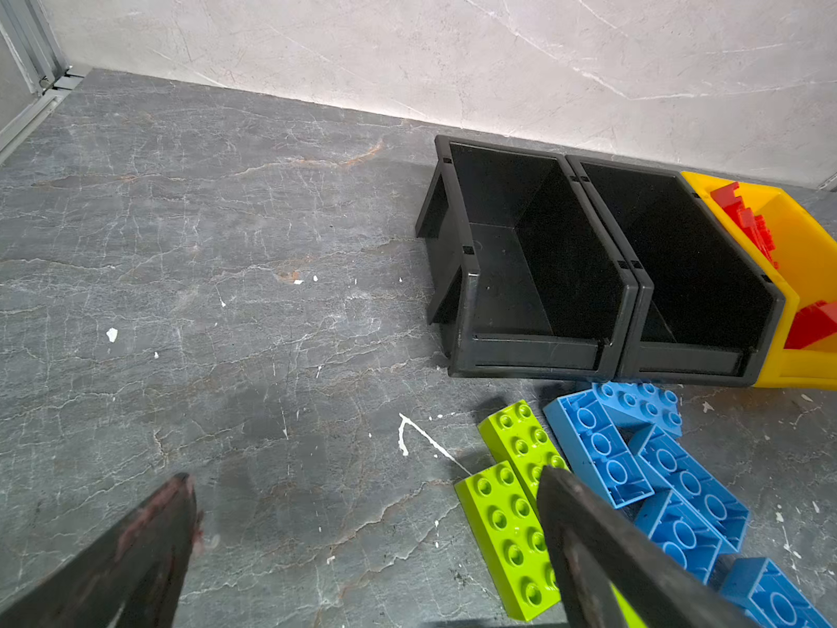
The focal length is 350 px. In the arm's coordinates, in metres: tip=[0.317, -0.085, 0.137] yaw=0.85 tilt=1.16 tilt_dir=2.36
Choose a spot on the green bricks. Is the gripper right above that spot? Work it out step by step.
Green bricks: at (511, 533)
Going straight down, the gripper lands at: (333, 558)
Offset right in the picture ≈ 0.095 m
Offset up in the picture ≈ 0.010 m
Picture right, in the arm's axes = (cos(yaw), sin(yaw)) = (cos(0.85), sin(0.85)) = (0.660, 0.751)
Picture up, in the arm's axes = (-sin(yaw), cos(yaw)) = (-0.751, 0.660)
Move = offset right · picture right + offset up · picture up = 0.095 · (0.660, 0.751) + 0.010 · (-0.751, 0.660) = (0.055, 0.078) m
Goal = tip + move = (0.317, -0.085) + (0.055, 0.078) = (0.372, -0.007) m
Length of the move = √(0.055² + 0.078²) = 0.095 m
Lined up (within 0.02 m)? 0.095 ≥ 0.02, so no
